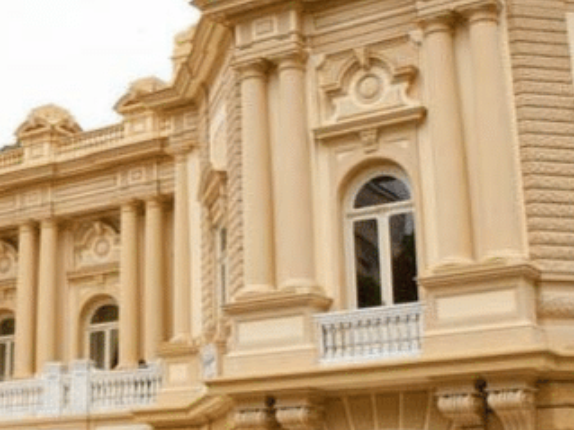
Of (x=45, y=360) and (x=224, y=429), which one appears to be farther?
(x=45, y=360)

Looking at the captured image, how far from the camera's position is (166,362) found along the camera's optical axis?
23.2 m

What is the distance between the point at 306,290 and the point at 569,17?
5.64 m

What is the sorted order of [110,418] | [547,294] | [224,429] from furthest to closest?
[110,418] → [224,429] → [547,294]

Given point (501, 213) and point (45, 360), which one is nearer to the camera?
point (501, 213)

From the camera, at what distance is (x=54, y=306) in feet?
106

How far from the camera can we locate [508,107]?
1848 cm

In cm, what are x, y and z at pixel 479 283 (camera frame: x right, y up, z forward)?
(255, -92, 1759)

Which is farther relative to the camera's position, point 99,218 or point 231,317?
point 99,218

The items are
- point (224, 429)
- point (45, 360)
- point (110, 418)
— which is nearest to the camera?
point (224, 429)

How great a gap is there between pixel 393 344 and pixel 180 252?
29.3 ft

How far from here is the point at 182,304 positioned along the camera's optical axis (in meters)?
25.1

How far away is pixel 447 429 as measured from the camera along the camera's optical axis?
17.6 metres

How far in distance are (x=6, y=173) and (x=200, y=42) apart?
12084 mm

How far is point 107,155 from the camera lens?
31866 millimetres

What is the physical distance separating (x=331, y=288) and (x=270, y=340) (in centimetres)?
121

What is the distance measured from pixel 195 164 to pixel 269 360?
313 inches

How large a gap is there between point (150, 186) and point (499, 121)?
14546mm

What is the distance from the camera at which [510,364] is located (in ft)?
54.7

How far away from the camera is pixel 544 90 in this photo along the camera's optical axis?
1877cm

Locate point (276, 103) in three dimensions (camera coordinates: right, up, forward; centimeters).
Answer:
(-18, 177, 2003)

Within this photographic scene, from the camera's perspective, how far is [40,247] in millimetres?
32885

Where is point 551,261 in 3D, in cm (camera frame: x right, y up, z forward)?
(356, -63, 1795)
